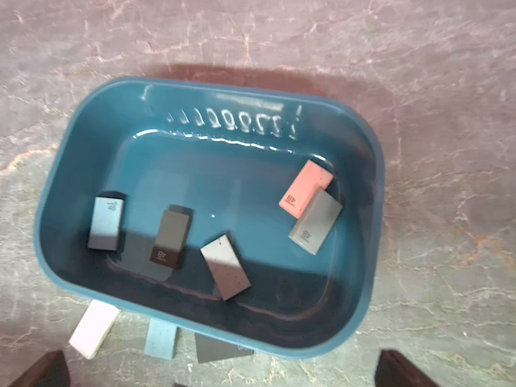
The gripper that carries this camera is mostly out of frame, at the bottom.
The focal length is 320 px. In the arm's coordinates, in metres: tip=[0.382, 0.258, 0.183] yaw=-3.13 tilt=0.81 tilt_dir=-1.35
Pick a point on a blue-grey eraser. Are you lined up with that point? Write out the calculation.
Blue-grey eraser: pixel (109, 207)
Spot straight below the gripper: (258, 340)
Error right in the picture ≈ -0.139 m
Error up in the picture ≈ 0.099 m
Picture right, in the arm's axes = (cos(yaw), sin(yaw)) = (cos(-3.13), sin(-3.13)) = (-1.000, -0.012)
Picture up, in the arm's axes = (-sin(yaw), cos(yaw)) = (0.012, -1.000)
Move = error right × picture right + error up × picture up = -0.139 × (-1.000, -0.012) + 0.099 × (0.012, -1.000) = (0.140, -0.097) m
New position = tip + move = (0.382, 0.258) + (0.140, -0.097) = (0.522, 0.161) m
Length of the move = √(0.140² + (-0.097)²) = 0.170 m
Lined up (within 0.02 m)? 0.170 ≥ 0.02, so no
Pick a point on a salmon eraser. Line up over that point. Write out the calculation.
Salmon eraser: pixel (315, 178)
Spot straight below the gripper: (258, 340)
Error right in the picture ≈ 0.046 m
Error up in the picture ≈ 0.114 m
Picture right, in the arm's axes = (cos(yaw), sin(yaw)) = (cos(-3.13), sin(-3.13)) = (-1.000, -0.012)
Picture up, in the arm's axes = (-sin(yaw), cos(yaw)) = (0.012, -1.000)
Move = error right × picture right + error up × picture up = 0.046 × (-1.000, -0.012) + 0.114 × (0.012, -1.000) = (-0.045, -0.115) m
New position = tip + move = (0.382, 0.258) + (-0.045, -0.115) = (0.337, 0.143) m
Length of the move = √((-0.045)² + (-0.115)²) = 0.123 m
Lined up already (within 0.02 m)? 0.123 ≥ 0.02, so no
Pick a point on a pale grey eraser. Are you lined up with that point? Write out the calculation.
Pale grey eraser: pixel (312, 228)
Spot straight below the gripper: (258, 340)
Error right in the picture ≈ 0.040 m
Error up in the picture ≈ 0.074 m
Picture right, in the arm's axes = (cos(yaw), sin(yaw)) = (cos(-3.13), sin(-3.13)) = (-1.000, -0.012)
Picture up, in the arm's axes = (-sin(yaw), cos(yaw)) = (0.012, -1.000)
Move = error right × picture right + error up × picture up = 0.040 × (-1.000, -0.012) + 0.074 × (0.012, -1.000) = (-0.039, -0.074) m
New position = tip + move = (0.382, 0.258) + (-0.039, -0.074) = (0.343, 0.184) m
Length of the move = √((-0.039)² + (-0.074)²) = 0.084 m
Lined up (within 0.02 m)? 0.084 ≥ 0.02, so no
